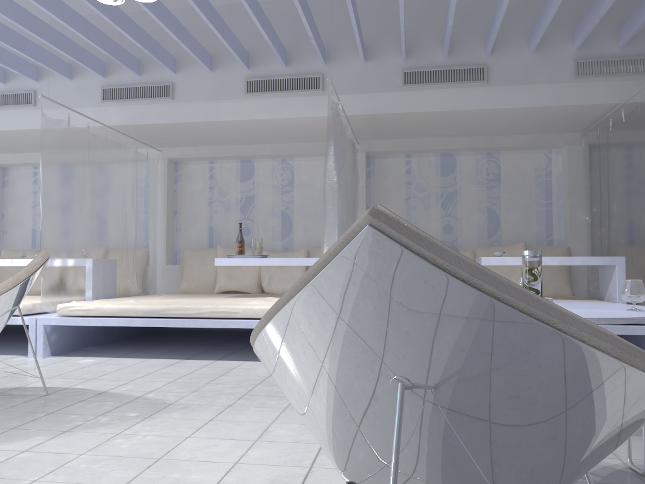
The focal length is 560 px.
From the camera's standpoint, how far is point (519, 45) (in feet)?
15.4

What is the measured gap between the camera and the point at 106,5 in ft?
13.1

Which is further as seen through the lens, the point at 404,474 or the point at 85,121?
the point at 85,121

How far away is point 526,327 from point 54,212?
169 inches

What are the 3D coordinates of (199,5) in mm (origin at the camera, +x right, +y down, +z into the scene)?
(-852, -1640, 3884)

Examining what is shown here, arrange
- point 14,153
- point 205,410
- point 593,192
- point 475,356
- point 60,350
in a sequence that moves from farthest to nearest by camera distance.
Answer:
point 14,153 > point 593,192 > point 60,350 > point 205,410 > point 475,356

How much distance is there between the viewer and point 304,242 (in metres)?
6.11

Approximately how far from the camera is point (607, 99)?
4549mm

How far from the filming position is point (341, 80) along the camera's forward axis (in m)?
4.91

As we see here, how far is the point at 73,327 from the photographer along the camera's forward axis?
14.8 ft

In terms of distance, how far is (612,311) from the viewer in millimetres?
1626

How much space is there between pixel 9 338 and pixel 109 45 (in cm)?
289

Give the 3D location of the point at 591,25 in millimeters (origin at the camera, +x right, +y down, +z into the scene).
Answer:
(1995, -1603, 4139)

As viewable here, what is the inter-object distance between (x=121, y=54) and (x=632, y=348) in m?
4.94

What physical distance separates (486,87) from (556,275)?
6.38 feet

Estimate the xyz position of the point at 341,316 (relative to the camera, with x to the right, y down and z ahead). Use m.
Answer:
(0.03, 0.12, 0.93)

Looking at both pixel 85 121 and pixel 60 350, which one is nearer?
pixel 60 350

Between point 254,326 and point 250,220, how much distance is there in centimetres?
251

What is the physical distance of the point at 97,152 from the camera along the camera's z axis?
4.96m

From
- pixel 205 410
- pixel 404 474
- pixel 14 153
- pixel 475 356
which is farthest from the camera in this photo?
pixel 14 153

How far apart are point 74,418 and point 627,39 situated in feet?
15.2

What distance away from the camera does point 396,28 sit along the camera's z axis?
485cm

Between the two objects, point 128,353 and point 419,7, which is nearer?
point 128,353
